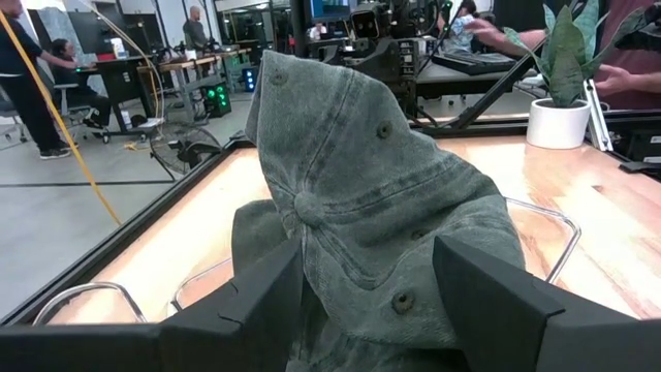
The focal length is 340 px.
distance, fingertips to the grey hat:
56 mm
